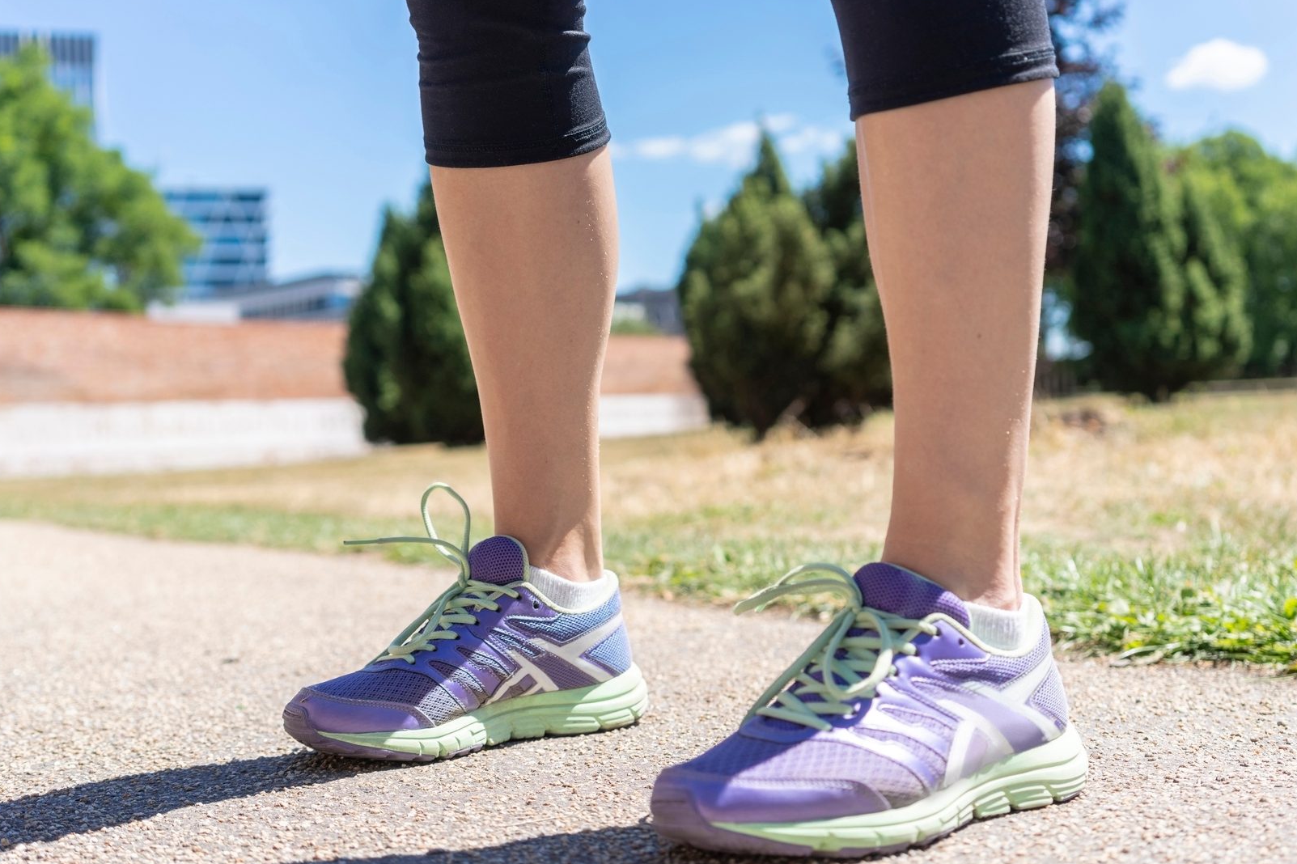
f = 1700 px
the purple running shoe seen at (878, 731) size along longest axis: 247 mm.
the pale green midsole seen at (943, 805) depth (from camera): 957 mm.
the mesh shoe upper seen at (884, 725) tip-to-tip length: 233 mm.
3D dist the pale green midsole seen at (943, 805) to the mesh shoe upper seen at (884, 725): 54 mm.
